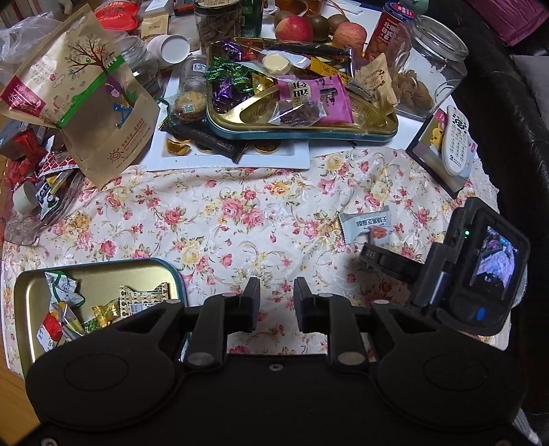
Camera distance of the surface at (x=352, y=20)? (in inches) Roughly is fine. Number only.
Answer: 20
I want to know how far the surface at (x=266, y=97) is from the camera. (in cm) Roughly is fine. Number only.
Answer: 31
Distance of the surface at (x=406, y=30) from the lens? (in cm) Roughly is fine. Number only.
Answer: 29
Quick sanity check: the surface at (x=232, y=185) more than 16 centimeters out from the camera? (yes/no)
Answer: Yes.
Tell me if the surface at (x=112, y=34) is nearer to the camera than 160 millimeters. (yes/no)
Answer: No.
